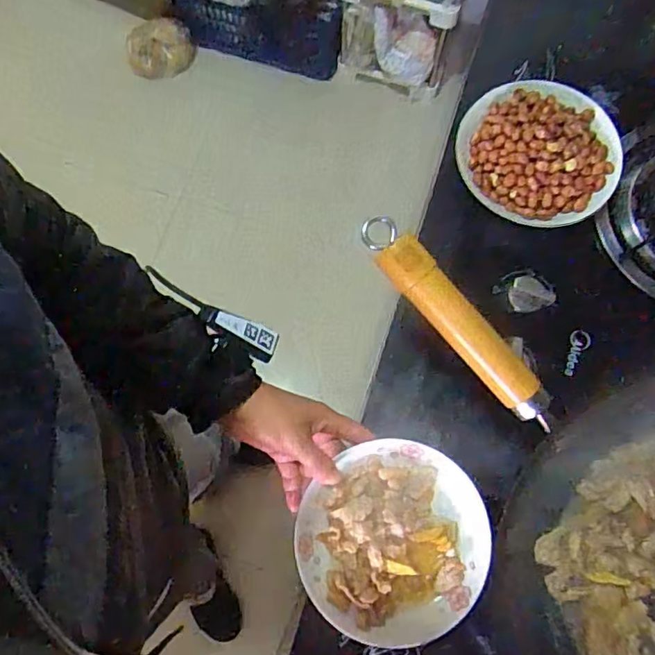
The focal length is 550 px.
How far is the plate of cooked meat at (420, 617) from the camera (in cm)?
50.7
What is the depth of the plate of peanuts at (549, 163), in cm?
60.3
